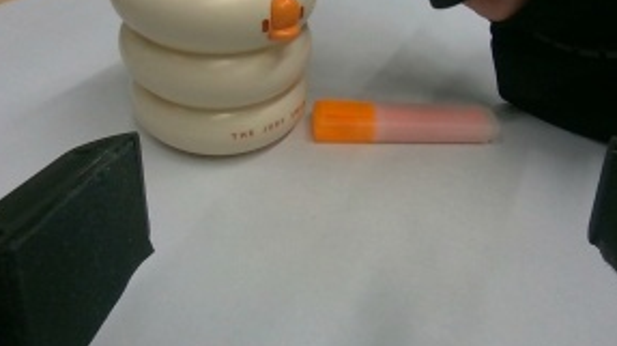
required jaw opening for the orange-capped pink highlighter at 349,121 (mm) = 21
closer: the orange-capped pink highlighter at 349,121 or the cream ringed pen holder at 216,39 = cream ringed pen holder
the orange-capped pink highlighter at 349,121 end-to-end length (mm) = 117
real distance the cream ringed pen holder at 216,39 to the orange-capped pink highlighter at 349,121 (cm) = 9.8
